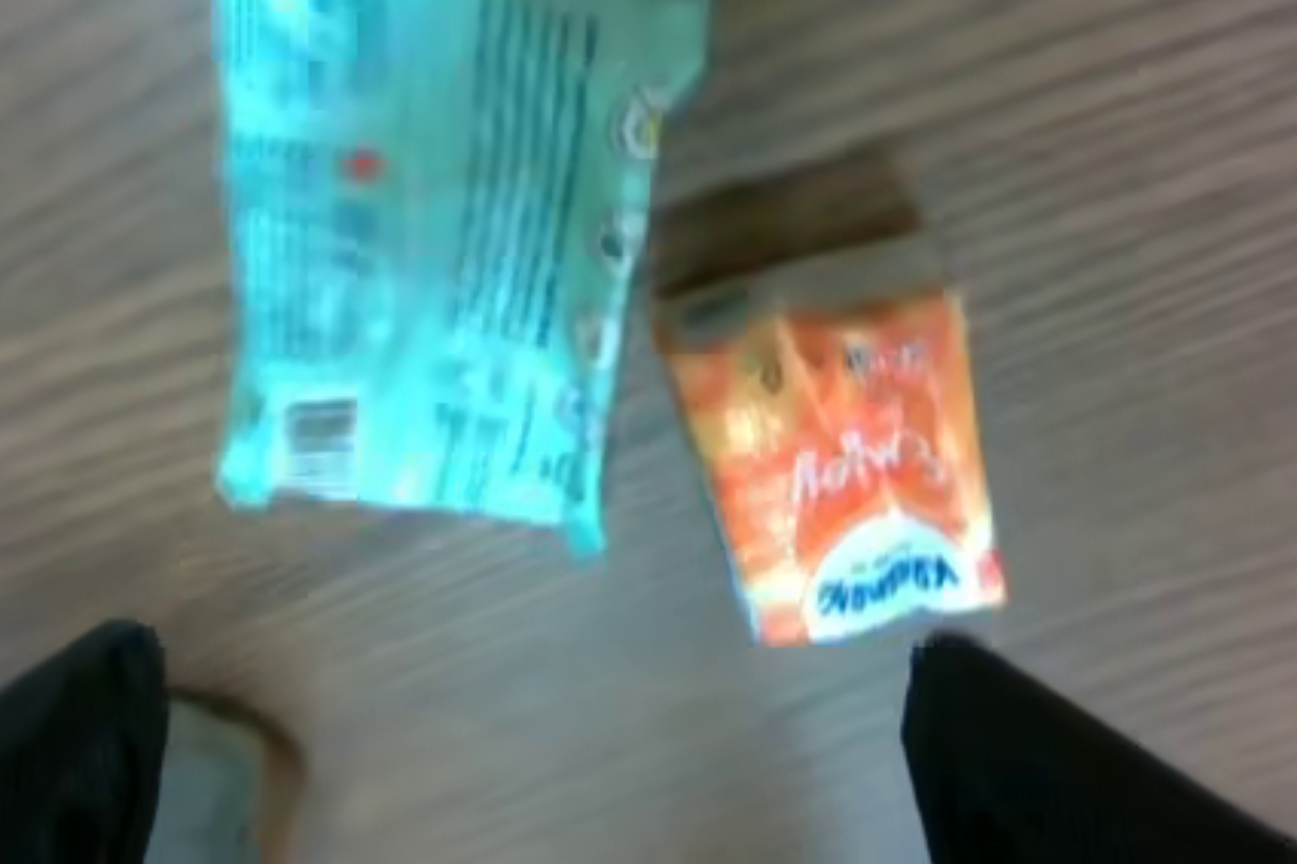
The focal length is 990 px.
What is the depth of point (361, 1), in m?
0.140
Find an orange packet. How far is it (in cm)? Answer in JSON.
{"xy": [834, 468], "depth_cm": 18.0}
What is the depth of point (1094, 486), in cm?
21.2
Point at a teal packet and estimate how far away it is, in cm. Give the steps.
Pixel: (447, 212)
Opposite edges: (225, 135), (652, 191)
Size in the image = sqrt((652 - 225)**2 + (191 - 135)**2) = 431 px
Real size ~ 6.6 cm
Distance from the camera = focal length * real size / size in the image = 990 * 6.6 / 431 = 15.2 cm
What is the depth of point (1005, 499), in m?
0.213
